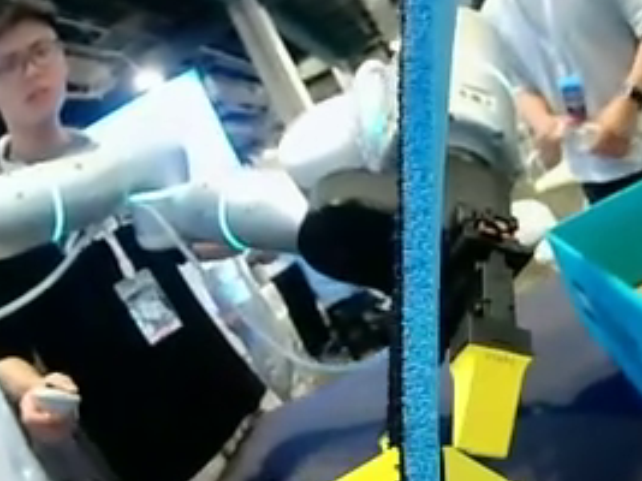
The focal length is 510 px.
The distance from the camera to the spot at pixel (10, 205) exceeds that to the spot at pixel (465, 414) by 431 millimetres.
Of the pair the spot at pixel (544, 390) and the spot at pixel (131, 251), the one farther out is the spot at pixel (131, 251).
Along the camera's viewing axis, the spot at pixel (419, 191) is 72 millimetres out.
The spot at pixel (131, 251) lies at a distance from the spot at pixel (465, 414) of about 861 millimetres.
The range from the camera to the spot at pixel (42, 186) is 637 millimetres.
